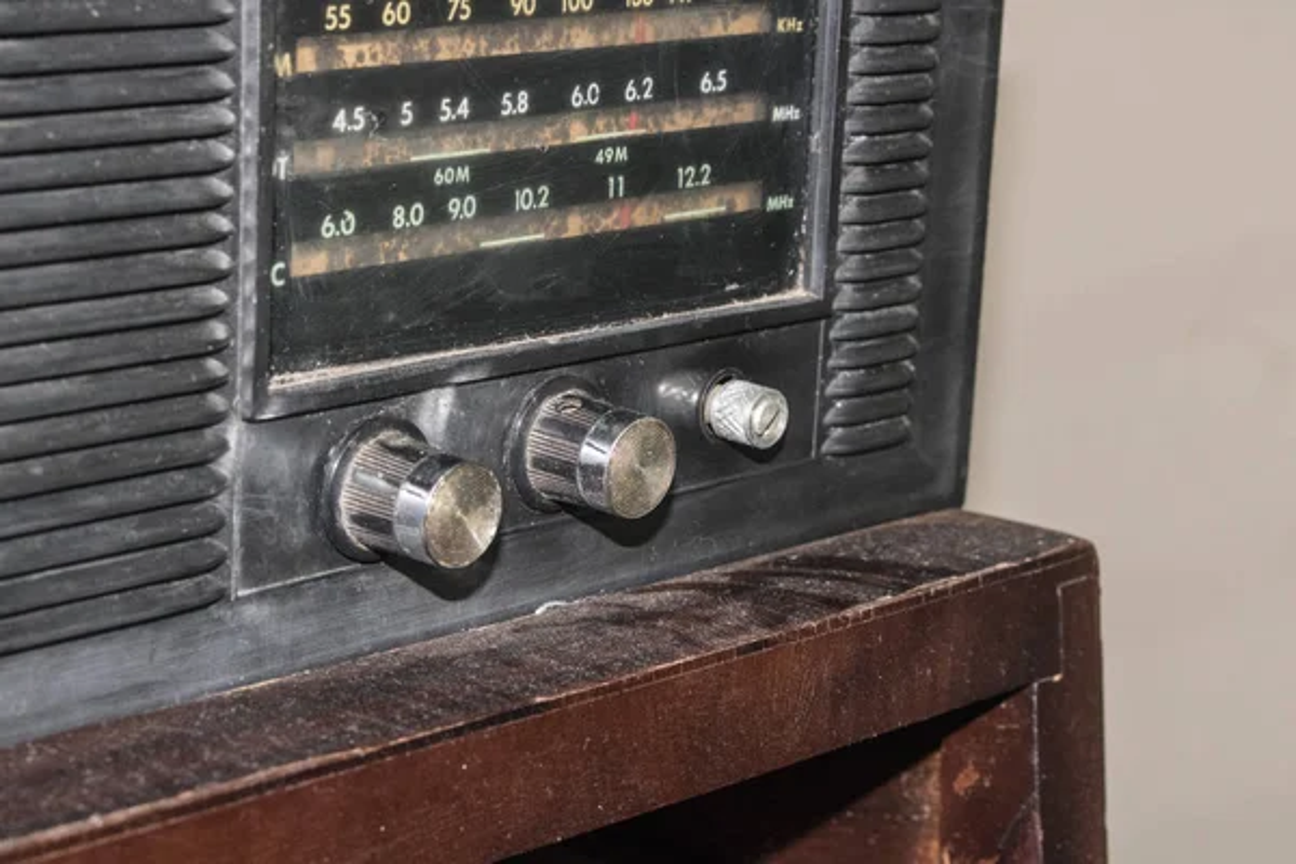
Operator: For this image, determine the depth of the knob located at <411, 500>. No need to be exact.
Robot: Roughly 70 cm from the viewpoint.
Operator: To pick up the knob located at <411, 500>, how wide is it across? No need to be exact.
Robot: 2 cm
Operator: Next: overall length of the knob located at <411, 500>. No need to be exact.
Robot: I'd say 3 cm.
Operator: What depth does the camera see the horizontal grille slat located at <869, 409> at? No need to be exact.
Robot: I'd say 80 cm.
